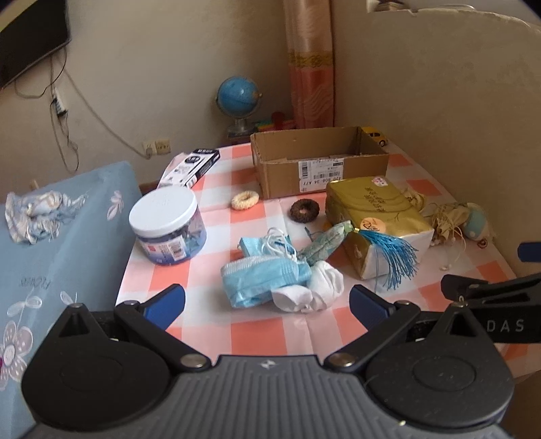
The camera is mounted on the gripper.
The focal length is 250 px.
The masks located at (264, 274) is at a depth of 9.3 inches.
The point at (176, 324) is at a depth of 10.1 inches.
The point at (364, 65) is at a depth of 24.0 inches.
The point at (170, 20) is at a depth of 34.5 inches.
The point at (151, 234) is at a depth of 11.2 inches.
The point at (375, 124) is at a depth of 25.5 inches.
